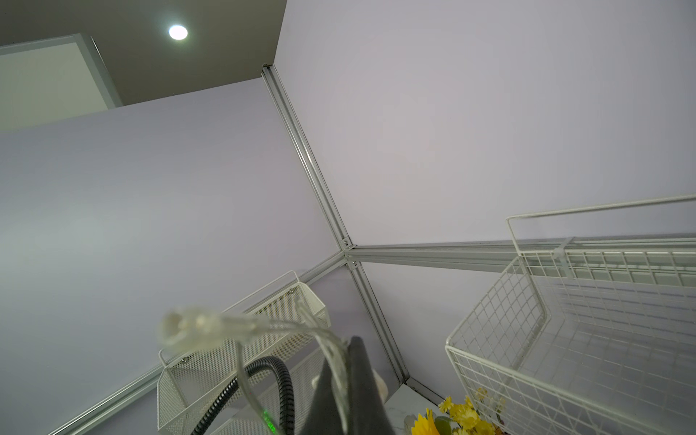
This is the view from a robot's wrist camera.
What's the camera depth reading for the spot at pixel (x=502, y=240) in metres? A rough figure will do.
about 0.33 metres
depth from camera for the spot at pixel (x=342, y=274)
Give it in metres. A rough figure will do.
about 0.73 metres
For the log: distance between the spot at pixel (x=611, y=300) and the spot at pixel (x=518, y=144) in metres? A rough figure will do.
about 0.18 metres
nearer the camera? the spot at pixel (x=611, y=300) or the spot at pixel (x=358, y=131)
the spot at pixel (x=611, y=300)
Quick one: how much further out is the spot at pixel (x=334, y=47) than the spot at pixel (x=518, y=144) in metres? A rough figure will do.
about 0.19 metres
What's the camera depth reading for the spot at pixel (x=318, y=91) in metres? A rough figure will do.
about 0.55 metres
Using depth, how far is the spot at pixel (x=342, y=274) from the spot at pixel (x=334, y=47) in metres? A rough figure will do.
about 0.53 metres
